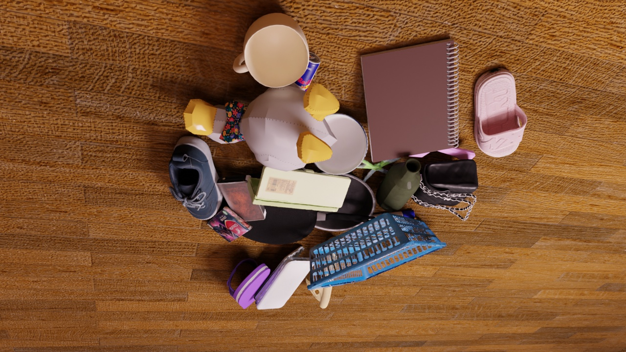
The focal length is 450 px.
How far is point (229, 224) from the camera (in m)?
1.005
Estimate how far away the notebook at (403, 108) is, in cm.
83.0
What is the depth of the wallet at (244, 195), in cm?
94.6
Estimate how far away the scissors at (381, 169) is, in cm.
96.1
